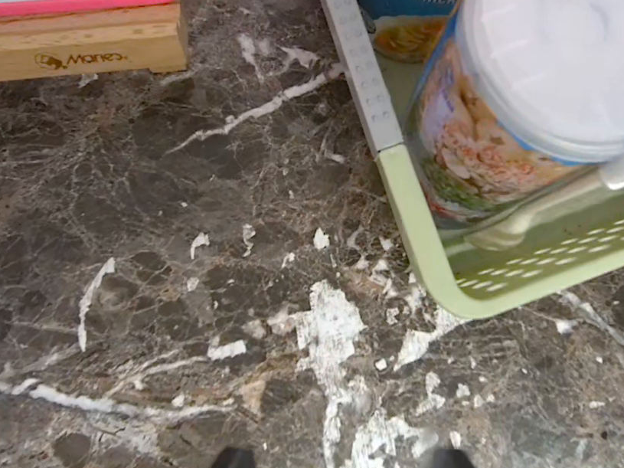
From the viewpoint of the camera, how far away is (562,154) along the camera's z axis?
0.129 metres

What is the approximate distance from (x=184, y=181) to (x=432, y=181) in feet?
0.424

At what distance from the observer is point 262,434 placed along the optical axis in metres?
0.257

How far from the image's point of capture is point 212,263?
0.263 meters

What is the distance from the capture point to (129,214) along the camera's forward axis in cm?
26.5

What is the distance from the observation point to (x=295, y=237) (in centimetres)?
26.6

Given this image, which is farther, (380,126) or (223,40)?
(223,40)

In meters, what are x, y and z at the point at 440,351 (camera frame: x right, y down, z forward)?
(0.065, 0.054, 0.261)

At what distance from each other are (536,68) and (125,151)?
0.210 meters

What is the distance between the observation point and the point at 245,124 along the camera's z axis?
270 millimetres

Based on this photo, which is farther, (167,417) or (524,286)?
(167,417)

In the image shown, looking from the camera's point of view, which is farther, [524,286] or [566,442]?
[566,442]

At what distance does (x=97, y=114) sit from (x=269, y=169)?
9.2cm

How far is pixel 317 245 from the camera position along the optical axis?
265mm

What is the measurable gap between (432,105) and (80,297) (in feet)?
0.627

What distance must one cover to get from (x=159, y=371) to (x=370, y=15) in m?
0.190

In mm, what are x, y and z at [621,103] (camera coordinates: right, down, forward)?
(78, -31, 123)

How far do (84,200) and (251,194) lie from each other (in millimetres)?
83

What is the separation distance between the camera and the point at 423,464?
257mm

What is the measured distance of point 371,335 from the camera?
0.859ft

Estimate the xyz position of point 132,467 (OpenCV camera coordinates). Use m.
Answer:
(-0.082, 0.100, 0.255)
